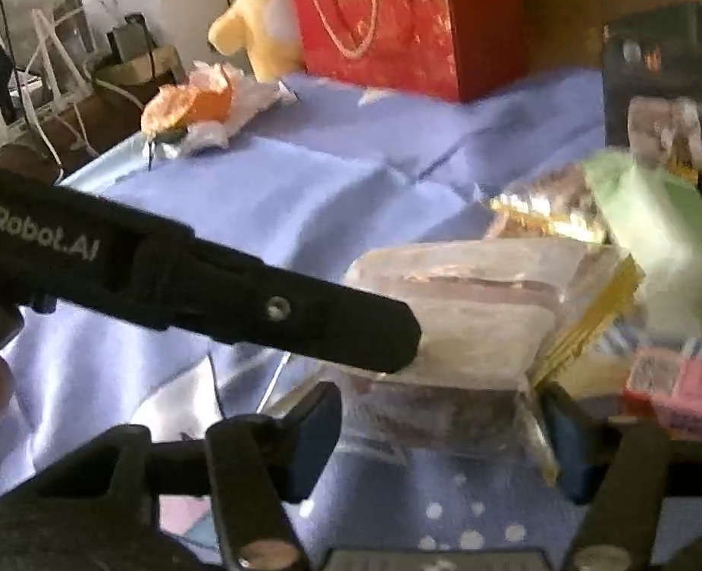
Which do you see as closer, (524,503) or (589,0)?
(524,503)

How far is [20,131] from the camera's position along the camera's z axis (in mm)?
680

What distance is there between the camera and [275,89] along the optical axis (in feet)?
1.667

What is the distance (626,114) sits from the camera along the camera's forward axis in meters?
0.258

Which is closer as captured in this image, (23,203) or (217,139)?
(23,203)

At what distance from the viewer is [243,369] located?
0.233 meters

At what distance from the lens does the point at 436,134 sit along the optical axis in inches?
14.61

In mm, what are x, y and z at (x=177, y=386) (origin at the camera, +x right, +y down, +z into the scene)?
(-76, 43, 235)

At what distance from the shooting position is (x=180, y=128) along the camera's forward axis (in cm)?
46.9

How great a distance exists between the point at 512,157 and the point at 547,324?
0.718ft

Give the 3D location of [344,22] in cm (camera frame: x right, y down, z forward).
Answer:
(-1.1, -23.7, 47.6)

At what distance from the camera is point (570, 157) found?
31.4 cm

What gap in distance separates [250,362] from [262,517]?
6.67 inches

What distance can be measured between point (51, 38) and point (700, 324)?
85.6cm

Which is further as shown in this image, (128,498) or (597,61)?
(597,61)

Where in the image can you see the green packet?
[678,243]

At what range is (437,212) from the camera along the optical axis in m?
0.288

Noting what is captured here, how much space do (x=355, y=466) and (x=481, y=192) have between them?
6.76 inches
